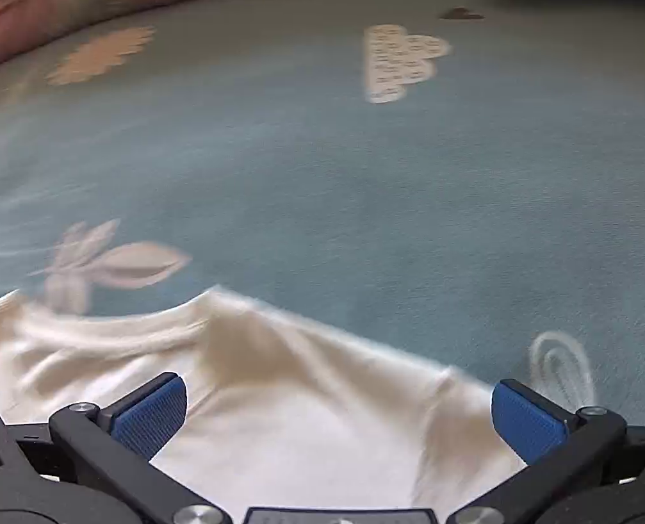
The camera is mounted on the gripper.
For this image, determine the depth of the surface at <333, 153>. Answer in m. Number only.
0.30
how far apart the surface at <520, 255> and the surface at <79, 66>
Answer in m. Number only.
0.56
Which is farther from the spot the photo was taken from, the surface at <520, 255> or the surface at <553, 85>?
surface at <553, 85>
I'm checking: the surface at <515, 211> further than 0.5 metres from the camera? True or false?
False
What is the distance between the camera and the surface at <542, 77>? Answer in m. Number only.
0.32
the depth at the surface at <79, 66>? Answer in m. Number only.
0.51
